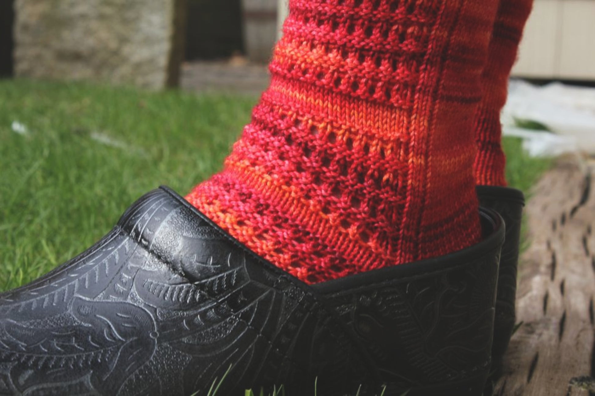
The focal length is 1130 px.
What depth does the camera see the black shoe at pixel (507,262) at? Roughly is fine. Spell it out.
Fifty-eight centimetres
